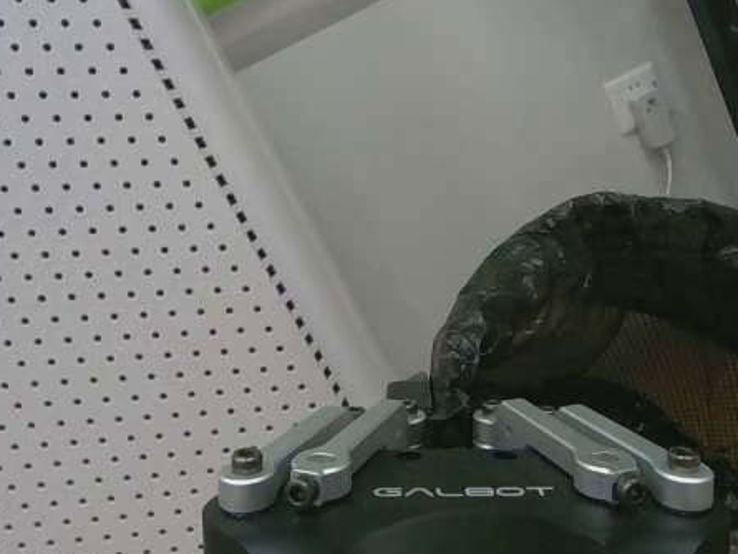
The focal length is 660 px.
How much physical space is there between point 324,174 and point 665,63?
54.7 centimetres

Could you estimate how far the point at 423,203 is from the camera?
3.221 feet

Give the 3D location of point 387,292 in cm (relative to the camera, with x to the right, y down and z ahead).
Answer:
(2.9, 2.4, 101.0)

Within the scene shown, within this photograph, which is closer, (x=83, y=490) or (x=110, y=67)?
(x=110, y=67)

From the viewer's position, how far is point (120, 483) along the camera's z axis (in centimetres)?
47.7

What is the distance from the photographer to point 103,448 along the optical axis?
47.1 centimetres

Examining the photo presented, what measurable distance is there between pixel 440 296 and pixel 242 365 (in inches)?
22.92

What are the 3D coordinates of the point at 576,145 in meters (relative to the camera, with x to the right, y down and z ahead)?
(0.317, -0.201, 0.974)

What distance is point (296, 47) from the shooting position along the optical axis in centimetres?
92.1

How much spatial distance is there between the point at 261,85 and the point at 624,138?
1.811ft

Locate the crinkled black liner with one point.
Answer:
(655,282)

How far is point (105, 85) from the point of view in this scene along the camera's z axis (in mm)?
420

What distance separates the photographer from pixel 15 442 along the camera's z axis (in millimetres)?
465

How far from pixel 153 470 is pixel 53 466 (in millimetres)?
66

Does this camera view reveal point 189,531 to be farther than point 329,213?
No

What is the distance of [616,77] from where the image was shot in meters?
0.953

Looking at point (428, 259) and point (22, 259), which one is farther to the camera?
point (428, 259)

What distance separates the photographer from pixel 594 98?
3.148 feet
